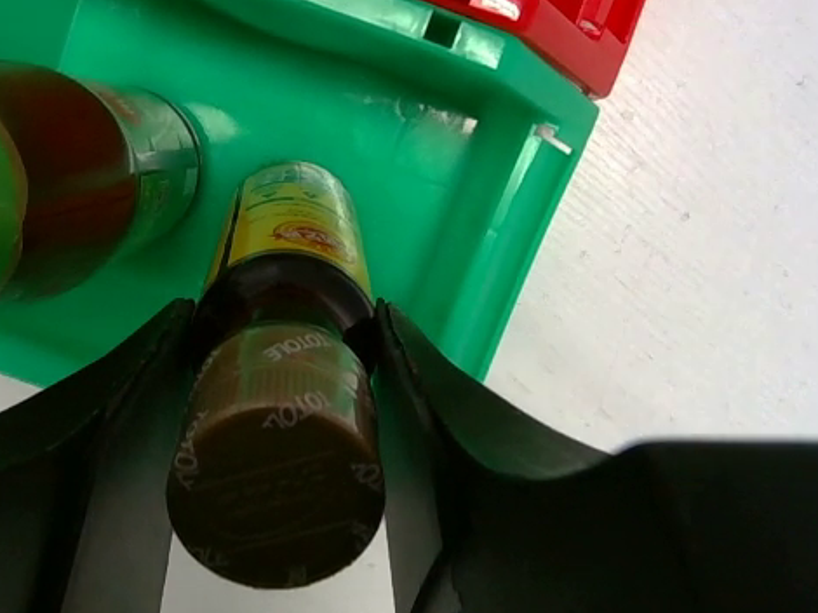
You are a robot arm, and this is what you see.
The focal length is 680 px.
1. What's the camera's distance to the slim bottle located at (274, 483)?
0.089 meters
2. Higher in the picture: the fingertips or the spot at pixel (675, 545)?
the fingertips
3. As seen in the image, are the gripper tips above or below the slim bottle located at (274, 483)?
above
